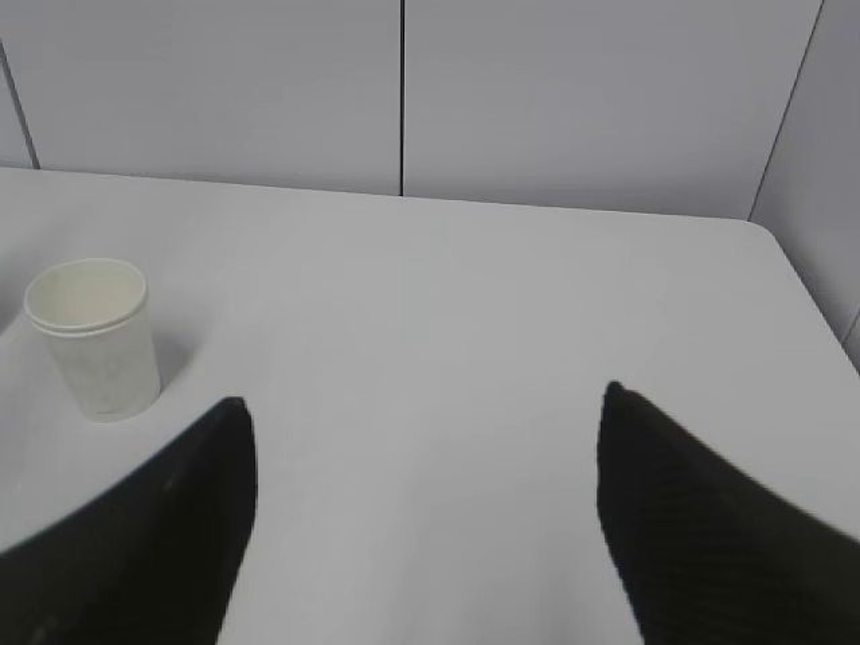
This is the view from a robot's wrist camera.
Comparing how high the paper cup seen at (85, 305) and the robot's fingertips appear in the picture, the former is higher.
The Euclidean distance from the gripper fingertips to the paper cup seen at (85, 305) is 15.7 inches.
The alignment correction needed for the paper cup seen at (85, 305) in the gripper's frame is 8.8 inches to the left and 4.6 inches down.
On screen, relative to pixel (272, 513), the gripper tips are higher.
